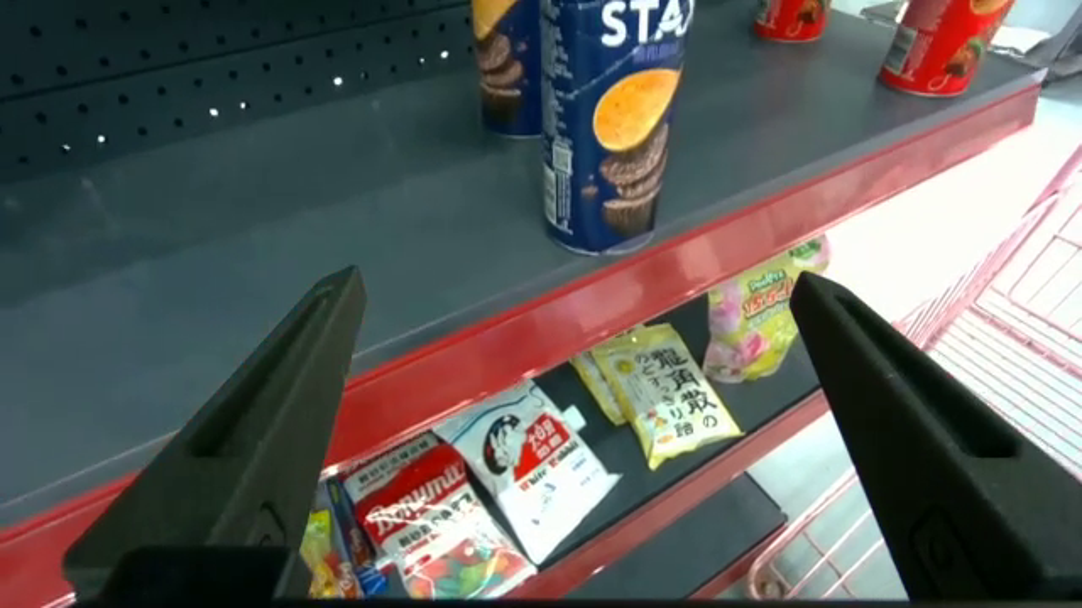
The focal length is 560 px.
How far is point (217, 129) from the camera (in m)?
0.429
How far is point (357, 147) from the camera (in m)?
0.407
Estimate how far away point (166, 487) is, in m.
0.075
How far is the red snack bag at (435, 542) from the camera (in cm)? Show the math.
Real size ≈ 10.1 cm
Endpoints: (398, 567), (484, 510)
Size in pixels = √((484 − 398)² + (567 − 510)²) = 103 px
Depth = focal length × real size ÷ size in pixels = 560 × 10.1 ÷ 103 = 54.9 cm
